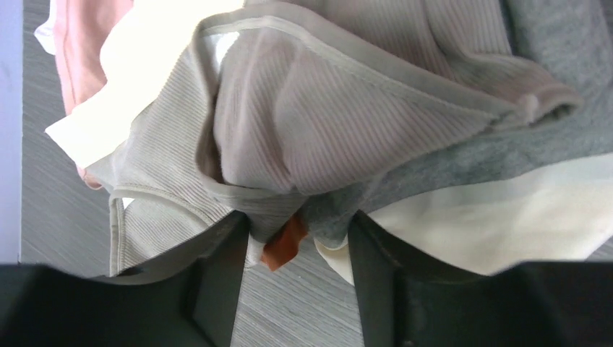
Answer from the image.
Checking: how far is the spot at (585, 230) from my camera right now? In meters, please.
Approx. 0.107 meters
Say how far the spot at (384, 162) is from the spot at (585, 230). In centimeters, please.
Approx. 7.8 centimeters
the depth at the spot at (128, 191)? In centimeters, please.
Approx. 18.4 centimeters
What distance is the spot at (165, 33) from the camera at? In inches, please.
Approx. 5.9 inches
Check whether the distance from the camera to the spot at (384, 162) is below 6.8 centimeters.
No
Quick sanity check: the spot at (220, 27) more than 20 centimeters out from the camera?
No
